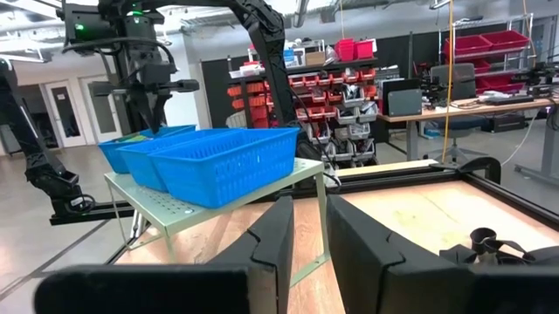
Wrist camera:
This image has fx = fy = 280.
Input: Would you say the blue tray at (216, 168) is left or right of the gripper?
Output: Left.
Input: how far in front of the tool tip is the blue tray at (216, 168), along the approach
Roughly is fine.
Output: Roughly 148 mm.
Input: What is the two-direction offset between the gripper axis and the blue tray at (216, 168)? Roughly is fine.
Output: 72 mm left, then 46 mm down.
